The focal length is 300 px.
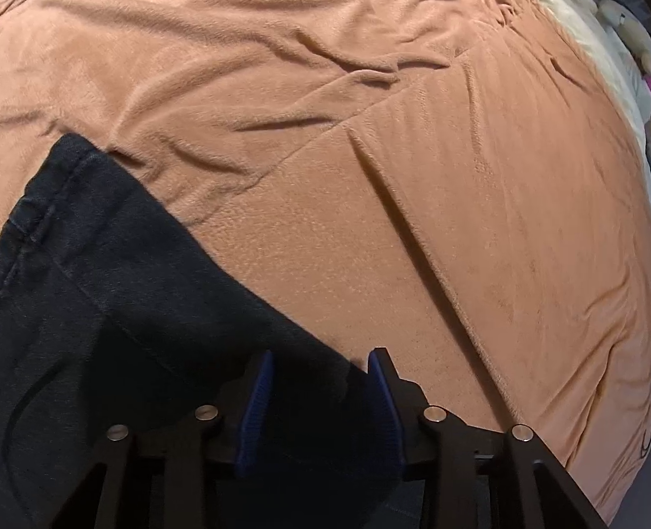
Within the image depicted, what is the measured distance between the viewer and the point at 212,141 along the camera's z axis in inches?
4.87

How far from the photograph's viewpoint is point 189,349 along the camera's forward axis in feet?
0.34

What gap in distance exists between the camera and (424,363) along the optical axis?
14.8 cm

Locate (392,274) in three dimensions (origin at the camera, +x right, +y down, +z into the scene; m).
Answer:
(0.033, 0.005, 0.148)

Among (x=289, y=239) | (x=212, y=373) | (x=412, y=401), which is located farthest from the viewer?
(x=289, y=239)

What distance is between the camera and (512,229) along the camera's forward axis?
0.17 m

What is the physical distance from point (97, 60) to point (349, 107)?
15.1cm

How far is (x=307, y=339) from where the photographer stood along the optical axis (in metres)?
0.12

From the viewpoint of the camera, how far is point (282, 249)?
13.0 centimetres

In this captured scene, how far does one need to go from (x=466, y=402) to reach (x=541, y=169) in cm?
19.4

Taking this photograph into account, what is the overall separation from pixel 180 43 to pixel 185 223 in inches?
4.36

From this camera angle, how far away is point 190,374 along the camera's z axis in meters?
0.10

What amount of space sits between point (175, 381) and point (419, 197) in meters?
0.14

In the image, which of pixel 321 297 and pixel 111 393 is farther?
pixel 321 297

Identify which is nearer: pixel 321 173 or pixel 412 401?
pixel 412 401

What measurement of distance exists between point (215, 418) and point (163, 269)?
60 millimetres

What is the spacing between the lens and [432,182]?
15.8 cm

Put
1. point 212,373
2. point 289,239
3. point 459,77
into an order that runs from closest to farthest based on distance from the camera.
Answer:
point 212,373
point 289,239
point 459,77

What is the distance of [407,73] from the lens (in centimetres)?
16.9

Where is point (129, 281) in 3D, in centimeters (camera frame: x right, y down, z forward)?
(-7.3, 0.6, 9.7)

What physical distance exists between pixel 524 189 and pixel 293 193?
6.73 inches

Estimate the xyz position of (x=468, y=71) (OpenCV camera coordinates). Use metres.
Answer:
(0.115, -0.155, 0.188)

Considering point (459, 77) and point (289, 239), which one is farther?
point (459, 77)
